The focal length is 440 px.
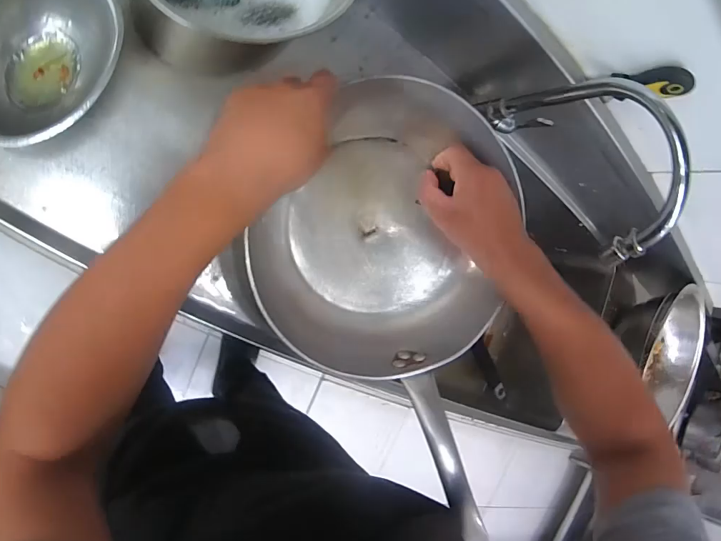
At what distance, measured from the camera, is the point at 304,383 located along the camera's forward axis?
1380 millimetres

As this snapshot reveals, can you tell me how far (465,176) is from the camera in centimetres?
40.4

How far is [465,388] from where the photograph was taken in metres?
0.865

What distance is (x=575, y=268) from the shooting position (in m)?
0.852

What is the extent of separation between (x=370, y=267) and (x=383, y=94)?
0.601ft

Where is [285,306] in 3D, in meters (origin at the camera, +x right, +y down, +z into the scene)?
(-0.070, 0.034, 0.411)

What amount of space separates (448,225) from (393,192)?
91 millimetres

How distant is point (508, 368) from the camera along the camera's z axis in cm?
94.5

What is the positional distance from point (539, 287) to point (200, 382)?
1100mm

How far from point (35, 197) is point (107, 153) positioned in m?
0.077

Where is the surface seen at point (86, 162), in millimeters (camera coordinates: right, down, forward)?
(-237, -91, 318)

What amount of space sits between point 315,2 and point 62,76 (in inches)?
9.18

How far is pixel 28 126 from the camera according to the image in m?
0.275

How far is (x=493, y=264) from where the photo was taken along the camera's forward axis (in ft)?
1.265

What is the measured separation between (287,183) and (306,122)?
47mm

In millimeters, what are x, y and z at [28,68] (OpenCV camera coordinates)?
(-291, -170, 269)

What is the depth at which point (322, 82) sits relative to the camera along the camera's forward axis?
33.6cm

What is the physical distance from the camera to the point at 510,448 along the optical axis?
1913mm
